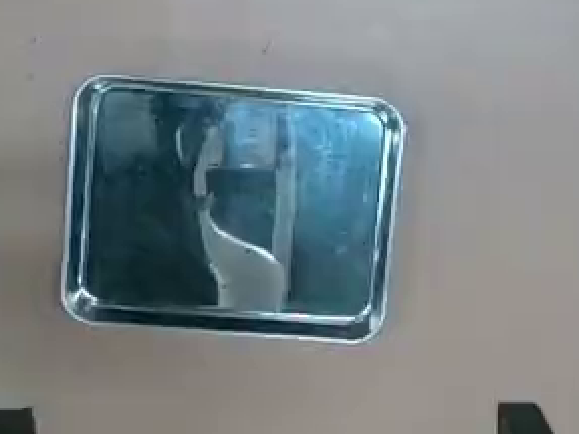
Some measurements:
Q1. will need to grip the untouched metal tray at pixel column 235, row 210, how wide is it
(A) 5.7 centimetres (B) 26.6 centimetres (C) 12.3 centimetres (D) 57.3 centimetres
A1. B

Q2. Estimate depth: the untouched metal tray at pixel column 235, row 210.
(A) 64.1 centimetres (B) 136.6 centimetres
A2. A

